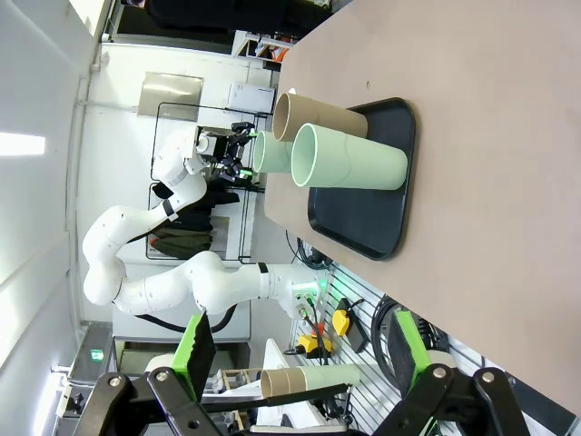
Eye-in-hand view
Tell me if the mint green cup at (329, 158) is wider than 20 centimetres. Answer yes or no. No.
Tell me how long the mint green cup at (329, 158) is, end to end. 17 centimetres.
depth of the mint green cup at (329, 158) 41 centimetres.
